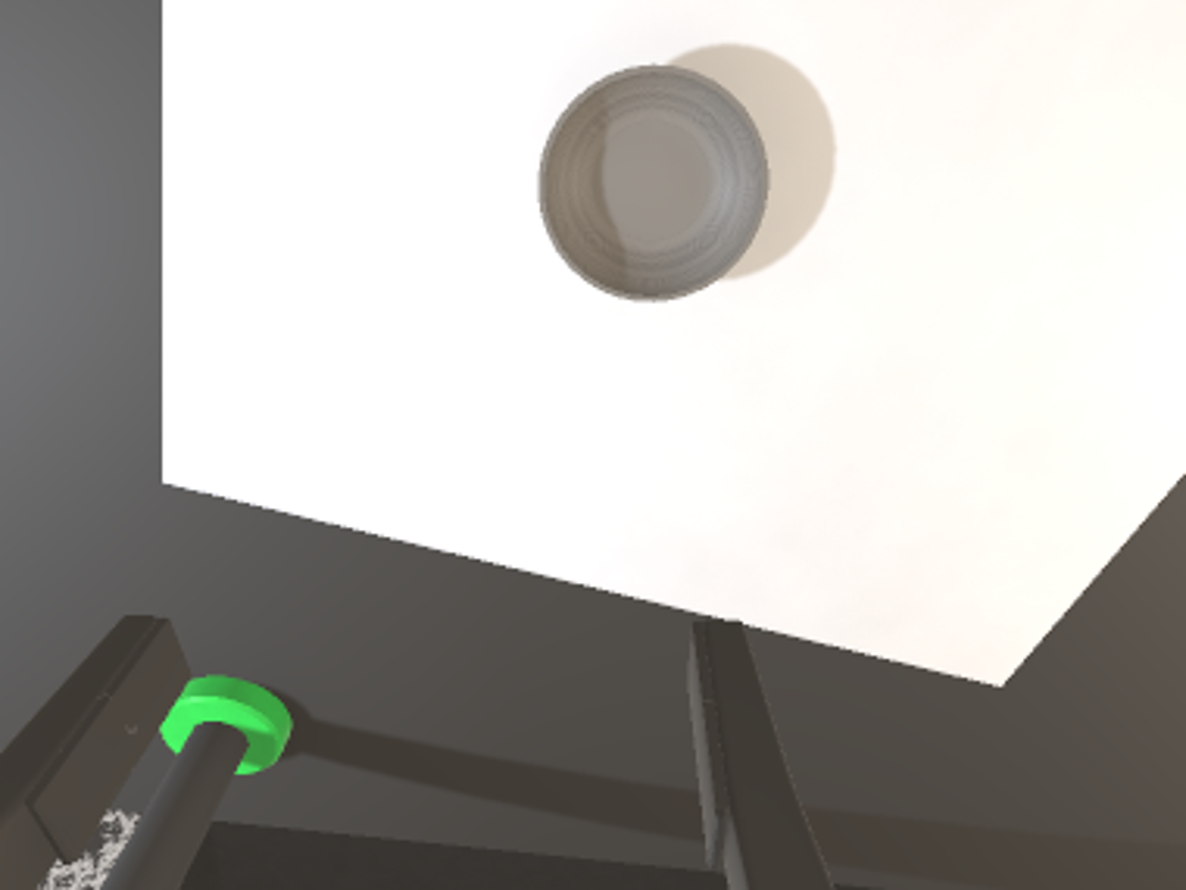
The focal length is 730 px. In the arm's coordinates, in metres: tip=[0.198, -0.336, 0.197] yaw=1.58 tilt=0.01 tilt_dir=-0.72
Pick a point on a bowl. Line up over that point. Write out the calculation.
Bowl: pixel (653, 182)
Going straight down, the gripper lands at: (561, 205)
Gap right in the picture ≈ 0.044 m
Gap up in the picture ≈ 0.010 m
Picture right, in the arm's axes = (cos(yaw), sin(yaw)) = (cos(1.58), sin(1.58)) = (-0.009, 1.000)
Picture up, in the arm's axes = (-sin(yaw), cos(yaw)) = (-1.000, -0.009)
Move = gap right · picture right + gap up · picture up = 0.044 · (-0.009, 1.000) + 0.010 · (-1.000, -0.009) = (-0.010, 0.044) m
Target = tip + move = (0.198, -0.336) + (-0.010, 0.044) = (0.188, -0.292) m
Length of the move = √((-0.010)² + 0.044²) = 0.045 m
Lined up already (within 0.02 m)? 0.045 ≥ 0.02, so no
